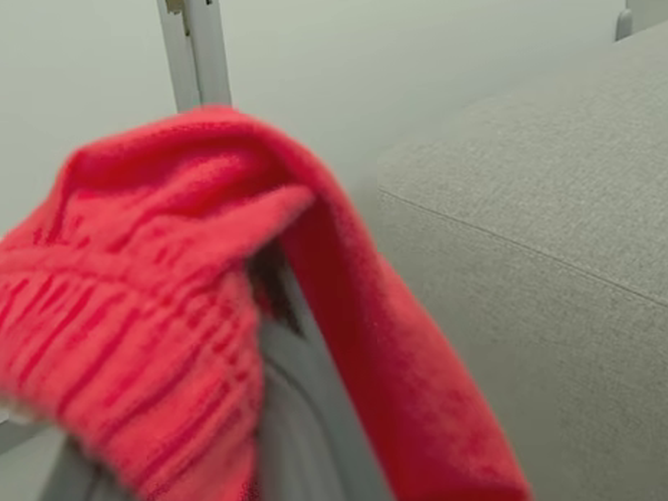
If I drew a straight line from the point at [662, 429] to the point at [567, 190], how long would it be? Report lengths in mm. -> Looks like 182 millimeters.
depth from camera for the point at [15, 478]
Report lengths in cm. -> Looks like 78.6 centimeters.
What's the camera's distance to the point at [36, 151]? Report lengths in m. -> Somewhere near 0.709 meters.
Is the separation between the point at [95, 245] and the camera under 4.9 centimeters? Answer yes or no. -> no
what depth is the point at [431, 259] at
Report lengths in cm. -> 60.7 centimeters.
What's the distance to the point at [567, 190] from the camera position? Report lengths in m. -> Depth: 0.580 meters.
